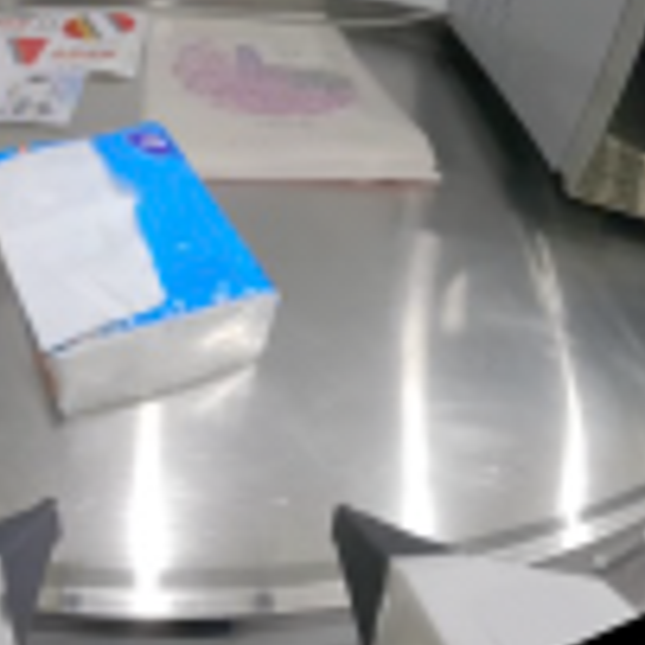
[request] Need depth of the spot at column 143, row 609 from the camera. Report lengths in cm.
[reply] 18.3
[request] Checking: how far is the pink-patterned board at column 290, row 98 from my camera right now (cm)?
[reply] 44.3
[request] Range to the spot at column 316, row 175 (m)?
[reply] 0.381
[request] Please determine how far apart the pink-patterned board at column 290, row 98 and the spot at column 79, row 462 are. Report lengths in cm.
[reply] 34.6
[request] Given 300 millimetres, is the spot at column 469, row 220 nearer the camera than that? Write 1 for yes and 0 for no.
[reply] 0
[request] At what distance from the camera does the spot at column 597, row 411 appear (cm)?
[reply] 31.1
